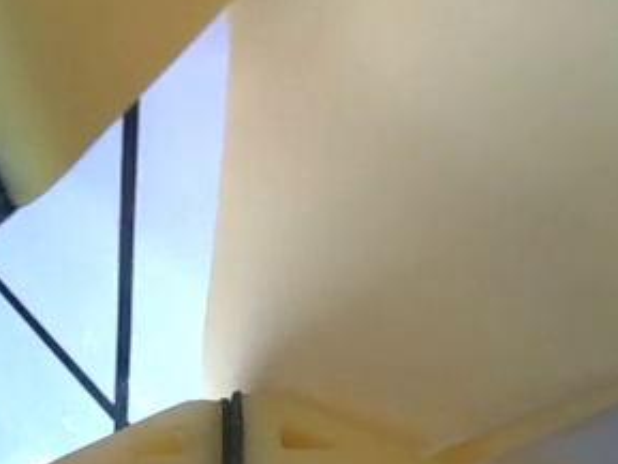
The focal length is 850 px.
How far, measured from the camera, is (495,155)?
0.247ft

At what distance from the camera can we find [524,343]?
0.263 feet

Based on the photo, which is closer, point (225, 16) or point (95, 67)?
point (95, 67)

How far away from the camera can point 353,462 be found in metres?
0.077

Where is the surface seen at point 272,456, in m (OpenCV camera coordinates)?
(-0.003, 0.020, 0.079)

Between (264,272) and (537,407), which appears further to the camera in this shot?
(264,272)

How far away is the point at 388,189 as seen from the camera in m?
0.086

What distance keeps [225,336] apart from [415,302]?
36mm

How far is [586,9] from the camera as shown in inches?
2.55

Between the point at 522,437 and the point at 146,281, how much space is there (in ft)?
0.205

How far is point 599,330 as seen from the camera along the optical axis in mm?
74

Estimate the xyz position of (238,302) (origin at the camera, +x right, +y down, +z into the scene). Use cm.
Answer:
(-0.9, 0.9, 11.1)

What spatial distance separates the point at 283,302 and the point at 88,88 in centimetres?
4.8

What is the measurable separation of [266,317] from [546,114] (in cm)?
4.9

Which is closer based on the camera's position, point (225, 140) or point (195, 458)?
point (195, 458)

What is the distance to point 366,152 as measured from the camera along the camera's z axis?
0.282 ft

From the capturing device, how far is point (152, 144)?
0.373ft

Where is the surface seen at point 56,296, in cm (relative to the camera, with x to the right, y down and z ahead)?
(-4.6, 1.2, 15.3)

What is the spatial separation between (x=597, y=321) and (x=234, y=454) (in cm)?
3.3

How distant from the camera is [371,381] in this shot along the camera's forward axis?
0.097m

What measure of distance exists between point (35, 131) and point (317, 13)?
3.5 centimetres
